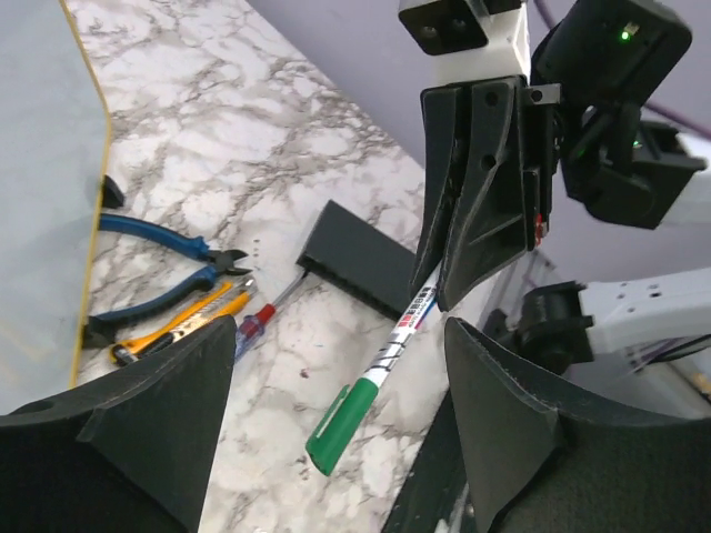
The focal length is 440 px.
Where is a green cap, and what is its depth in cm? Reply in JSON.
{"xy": [331, 435], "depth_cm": 17.3}
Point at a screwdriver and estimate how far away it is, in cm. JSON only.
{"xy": [250, 330], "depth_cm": 39.7}
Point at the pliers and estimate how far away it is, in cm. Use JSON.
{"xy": [102, 327], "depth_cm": 32.9}
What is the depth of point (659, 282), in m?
0.42
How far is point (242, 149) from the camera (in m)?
0.54
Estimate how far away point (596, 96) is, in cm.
28.0
